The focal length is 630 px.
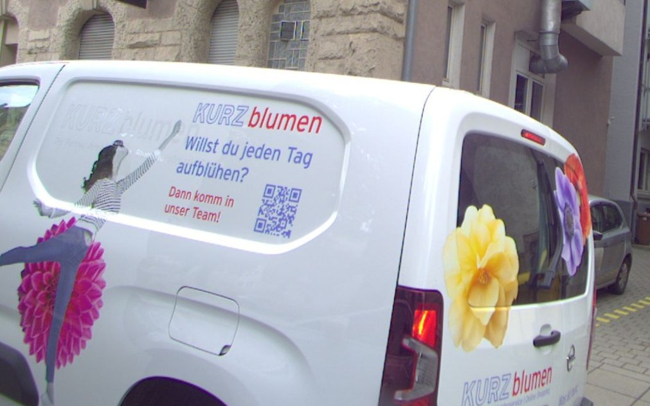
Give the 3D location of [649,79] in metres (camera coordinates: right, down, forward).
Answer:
(9.94, -3.63, 17.93)

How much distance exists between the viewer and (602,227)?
2725 millimetres

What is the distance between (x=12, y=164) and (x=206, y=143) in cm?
174

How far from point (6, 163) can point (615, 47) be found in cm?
1288

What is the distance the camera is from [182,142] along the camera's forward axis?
247 cm

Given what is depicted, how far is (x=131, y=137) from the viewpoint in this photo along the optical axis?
2.69 metres

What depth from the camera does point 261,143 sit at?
7.42ft

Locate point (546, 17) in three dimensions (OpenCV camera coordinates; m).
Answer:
(3.84, -3.12, 10.42)

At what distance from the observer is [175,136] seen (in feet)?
8.24

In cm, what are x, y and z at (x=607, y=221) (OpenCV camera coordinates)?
(127, 9, 270)

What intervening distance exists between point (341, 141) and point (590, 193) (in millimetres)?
1244

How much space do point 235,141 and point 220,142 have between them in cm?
7

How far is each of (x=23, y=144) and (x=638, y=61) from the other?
18279mm

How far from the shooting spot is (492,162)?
1806mm

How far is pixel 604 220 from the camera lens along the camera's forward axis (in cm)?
276

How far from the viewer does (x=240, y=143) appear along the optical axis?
2332 millimetres

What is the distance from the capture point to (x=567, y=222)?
9.44 ft
